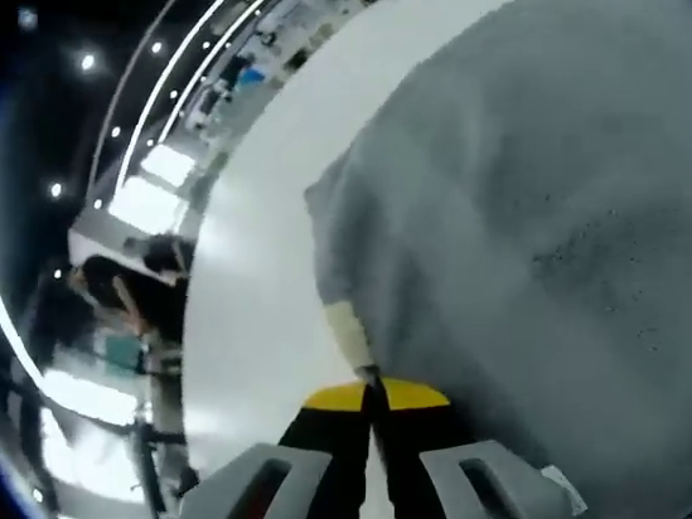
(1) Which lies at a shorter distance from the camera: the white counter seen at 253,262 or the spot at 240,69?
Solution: The white counter seen at 253,262.
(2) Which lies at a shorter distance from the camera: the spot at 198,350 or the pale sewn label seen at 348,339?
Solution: The pale sewn label seen at 348,339.
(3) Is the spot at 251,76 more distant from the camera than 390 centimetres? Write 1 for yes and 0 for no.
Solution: 0
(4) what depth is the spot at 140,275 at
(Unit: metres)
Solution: 1.466 metres.
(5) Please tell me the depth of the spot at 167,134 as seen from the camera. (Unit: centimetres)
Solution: 461.5 centimetres.
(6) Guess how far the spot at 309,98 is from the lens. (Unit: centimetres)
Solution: 46.8 centimetres.
